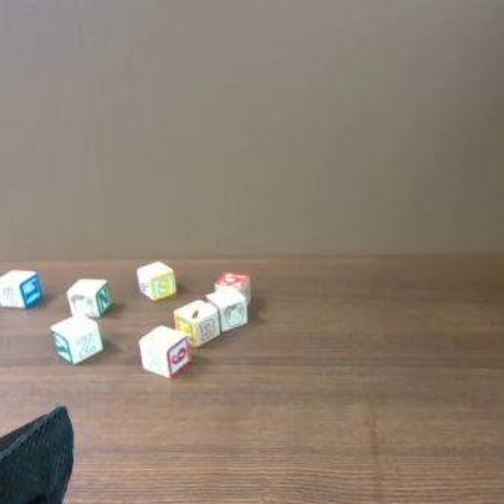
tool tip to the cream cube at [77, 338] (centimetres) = 38.7
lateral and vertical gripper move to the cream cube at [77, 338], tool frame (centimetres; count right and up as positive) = (-20.3, -16.5)
